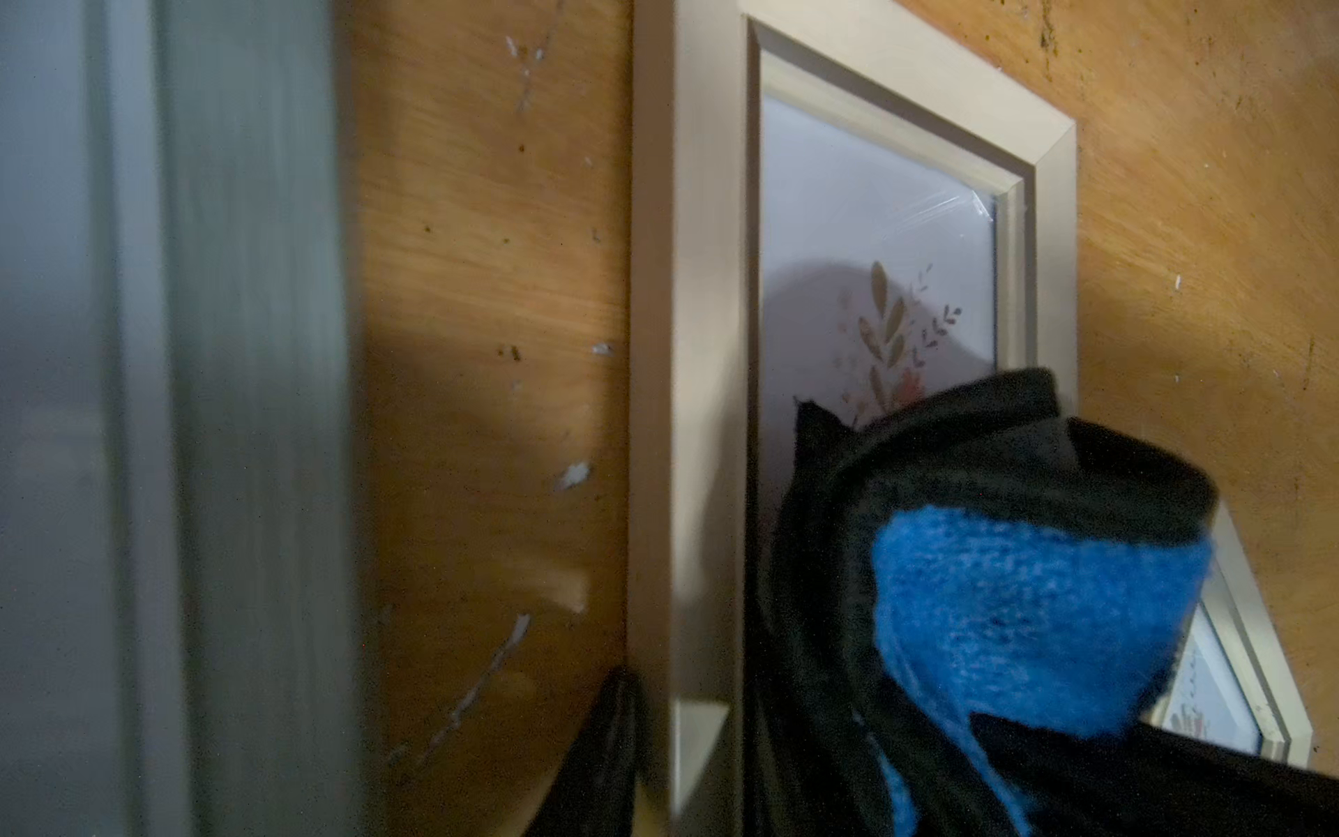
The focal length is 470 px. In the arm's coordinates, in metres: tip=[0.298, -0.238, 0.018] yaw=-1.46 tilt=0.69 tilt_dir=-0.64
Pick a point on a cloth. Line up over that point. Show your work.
Cloth: at (1037, 616)
Where the gripper would land: (659, 666)
Offset right in the image: about 0.043 m
Offset up in the image: about 0.018 m
Image right, in the arm's axes = (cos(yaw), sin(yaw)) = (cos(-1.46), sin(-1.46)) = (0.111, -0.994)
Image up, in the arm's axes = (-sin(yaw), cos(yaw)) = (0.994, 0.111)
Move = offset right * image right + offset up * image up = 0.043 * (0.111, -0.994) + 0.018 * (0.994, 0.111) = (0.023, -0.041) m
Goal = tip + move = (0.298, -0.238) + (0.023, -0.041) = (0.321, -0.279) m
Distance to move = sqrt(0.023^2 + (-0.041)^2) = 0.047 m
Lined up before the move (within 0.02 m)? 0.047 >= 0.02, so no
